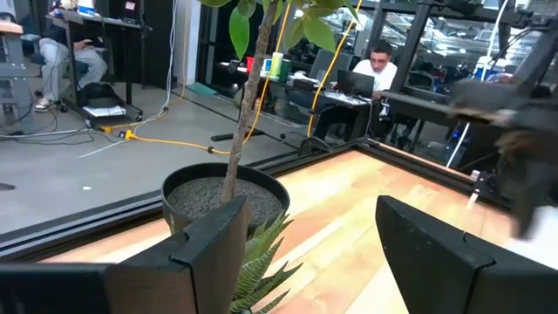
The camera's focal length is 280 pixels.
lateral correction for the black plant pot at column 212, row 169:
left
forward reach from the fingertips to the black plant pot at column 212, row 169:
19 centimeters
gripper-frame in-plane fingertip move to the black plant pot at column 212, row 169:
9 centimeters to the left, 6 centimeters down
